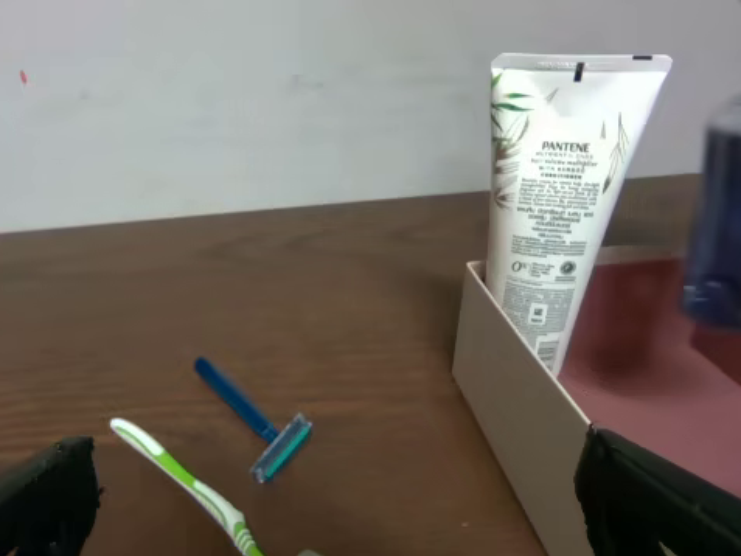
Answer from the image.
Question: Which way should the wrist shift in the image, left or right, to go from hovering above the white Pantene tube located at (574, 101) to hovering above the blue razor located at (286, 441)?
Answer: left

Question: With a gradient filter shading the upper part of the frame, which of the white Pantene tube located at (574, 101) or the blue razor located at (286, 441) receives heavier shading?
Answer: the white Pantene tube

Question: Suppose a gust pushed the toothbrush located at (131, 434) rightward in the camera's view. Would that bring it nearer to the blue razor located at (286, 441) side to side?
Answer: yes

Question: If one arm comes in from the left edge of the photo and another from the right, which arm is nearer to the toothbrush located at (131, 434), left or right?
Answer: left

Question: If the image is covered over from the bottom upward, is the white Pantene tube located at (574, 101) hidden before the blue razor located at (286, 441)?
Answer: no

